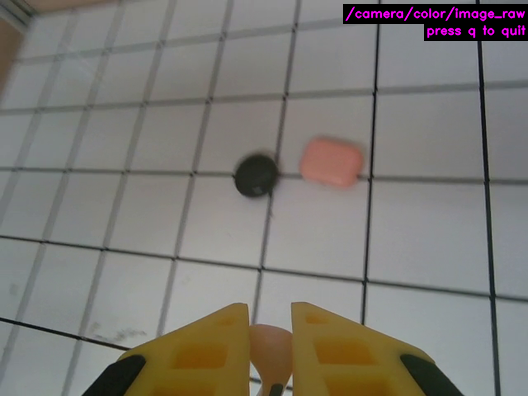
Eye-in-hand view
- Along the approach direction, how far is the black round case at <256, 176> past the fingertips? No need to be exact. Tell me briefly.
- Around 0.25 m to go.
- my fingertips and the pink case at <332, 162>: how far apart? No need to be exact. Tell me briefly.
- 0.24 m from the fingertips.
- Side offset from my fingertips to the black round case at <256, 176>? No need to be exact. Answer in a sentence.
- My estimate is 0.01 m left.
